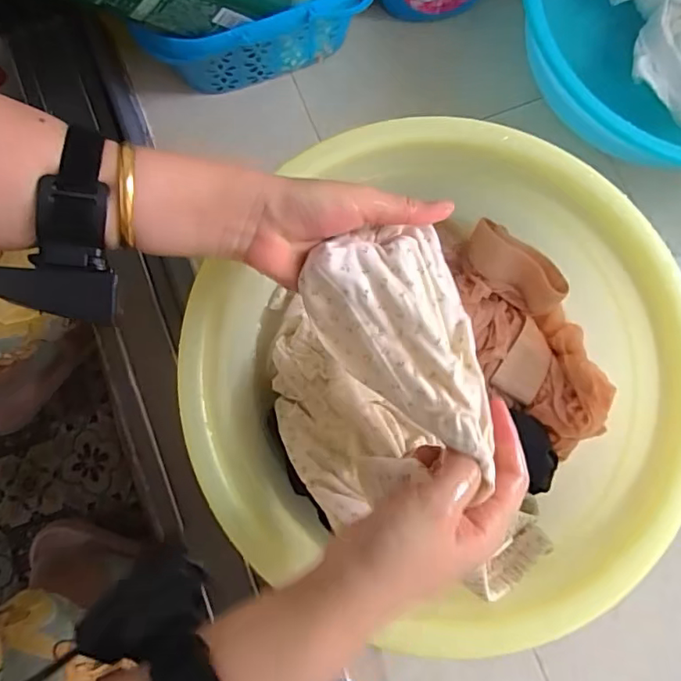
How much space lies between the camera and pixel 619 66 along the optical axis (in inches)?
22.26

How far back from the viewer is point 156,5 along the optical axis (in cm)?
40.0

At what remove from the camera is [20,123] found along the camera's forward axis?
263mm

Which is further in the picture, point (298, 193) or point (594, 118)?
point (594, 118)

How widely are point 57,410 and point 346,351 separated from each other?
21.77 inches

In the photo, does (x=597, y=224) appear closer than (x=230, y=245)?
No

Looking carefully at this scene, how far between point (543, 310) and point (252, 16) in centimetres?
37.4

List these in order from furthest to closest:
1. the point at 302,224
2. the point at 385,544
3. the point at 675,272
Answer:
the point at 675,272 > the point at 302,224 > the point at 385,544

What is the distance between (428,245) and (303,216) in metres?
0.088

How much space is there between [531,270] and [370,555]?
311 mm

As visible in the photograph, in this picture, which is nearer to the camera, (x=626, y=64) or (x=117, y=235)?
(x=117, y=235)

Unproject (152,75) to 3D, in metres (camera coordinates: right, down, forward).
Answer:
(-0.219, -0.310, 0.578)

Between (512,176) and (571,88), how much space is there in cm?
17.7

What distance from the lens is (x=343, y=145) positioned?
416mm

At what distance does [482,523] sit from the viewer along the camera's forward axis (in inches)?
12.32

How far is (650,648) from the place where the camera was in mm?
561

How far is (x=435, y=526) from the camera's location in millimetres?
288

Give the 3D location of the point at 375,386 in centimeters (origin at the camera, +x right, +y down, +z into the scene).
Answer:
(2.1, 2.7, 34.2)

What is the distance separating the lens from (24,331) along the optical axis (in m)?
0.479

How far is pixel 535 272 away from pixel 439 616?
0.288 metres

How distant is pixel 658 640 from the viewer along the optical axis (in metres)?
0.562

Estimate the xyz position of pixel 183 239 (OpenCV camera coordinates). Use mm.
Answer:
(-96, -62, 312)

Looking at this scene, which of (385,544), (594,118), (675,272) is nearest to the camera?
(385,544)
